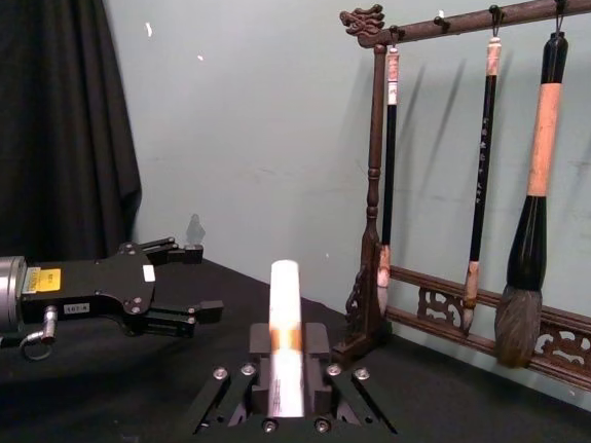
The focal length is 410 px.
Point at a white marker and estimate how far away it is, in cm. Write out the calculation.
Pixel: (286, 380)
Opposite edges: (270, 338), (301, 338)
Apparent span = 301 − 270 = 31 px
Physical span ≈ 1.2 cm
Distance from the camera = focal length × physical span ÷ apparent span = 410 × 1.2 ÷ 31 = 15.9 cm
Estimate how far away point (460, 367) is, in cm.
42.0
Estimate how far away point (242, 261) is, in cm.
69.9
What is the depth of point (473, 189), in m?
0.404
